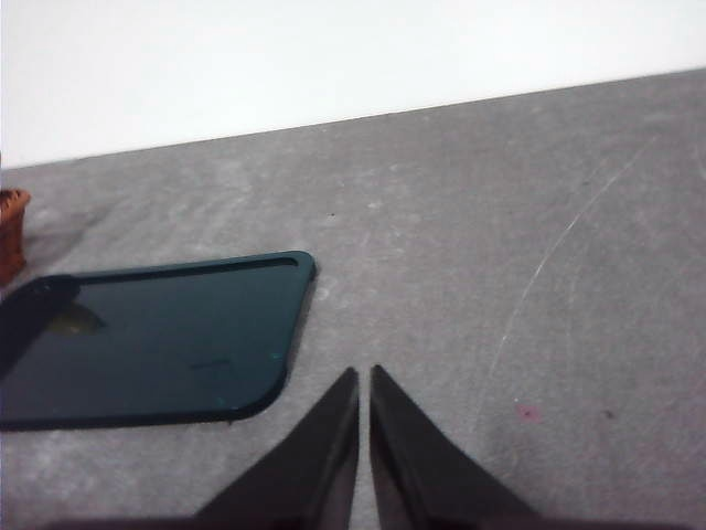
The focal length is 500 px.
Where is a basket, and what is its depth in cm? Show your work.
Pixel: (13, 199)
Endpoints: (15, 190), (15, 275)
Apparent size = 275 - 190 = 85 px
True size ~ 8.0 cm
Distance from the camera = focal length * true size / apparent size = 500 * 8.0 / 85 = 47.1 cm
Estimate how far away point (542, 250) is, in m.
0.362
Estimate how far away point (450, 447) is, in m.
0.083
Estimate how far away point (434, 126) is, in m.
0.621
